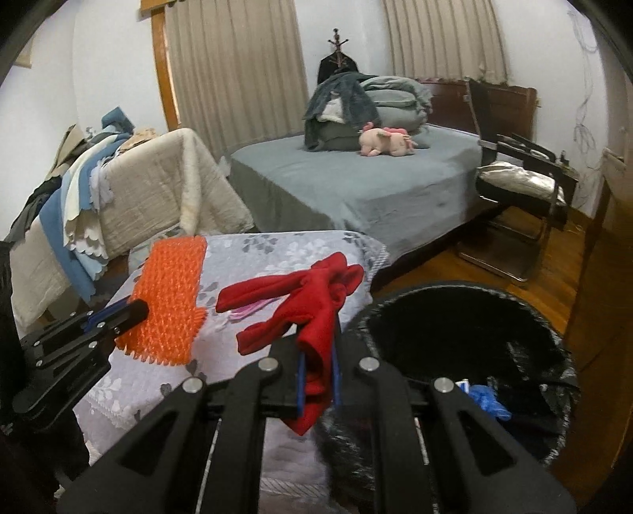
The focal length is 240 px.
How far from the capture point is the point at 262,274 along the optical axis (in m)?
0.444

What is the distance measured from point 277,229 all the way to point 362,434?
1.210m

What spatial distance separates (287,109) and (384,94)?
62.10 inches

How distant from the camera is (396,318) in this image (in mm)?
326

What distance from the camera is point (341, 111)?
4.139ft

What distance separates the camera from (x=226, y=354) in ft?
1.015

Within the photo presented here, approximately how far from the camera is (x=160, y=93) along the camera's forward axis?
1624 mm

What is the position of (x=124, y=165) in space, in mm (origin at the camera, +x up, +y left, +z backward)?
(258, 532, -469)

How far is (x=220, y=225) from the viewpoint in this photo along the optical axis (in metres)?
0.748

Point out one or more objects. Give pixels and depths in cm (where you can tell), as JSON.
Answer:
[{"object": "grey bed", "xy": [356, 186], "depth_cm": 82.3}, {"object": "black lined trash bin", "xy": [467, 340], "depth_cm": 32.4}, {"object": "red glove", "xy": [313, 293], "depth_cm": 10.4}, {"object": "black chair", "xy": [522, 186]}, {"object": "pink plush toy", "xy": [386, 144], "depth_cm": 114.5}]

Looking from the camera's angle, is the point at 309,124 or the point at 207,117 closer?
the point at 309,124

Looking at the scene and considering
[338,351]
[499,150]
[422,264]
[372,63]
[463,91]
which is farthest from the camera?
[372,63]

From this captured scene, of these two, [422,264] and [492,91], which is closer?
[422,264]

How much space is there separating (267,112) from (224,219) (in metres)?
2.162

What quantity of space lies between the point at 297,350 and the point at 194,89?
270.9 cm

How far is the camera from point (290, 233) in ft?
1.782

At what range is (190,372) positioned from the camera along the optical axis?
0.936ft

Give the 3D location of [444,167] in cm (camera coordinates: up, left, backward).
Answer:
(43.1, -59.7, -97.1)
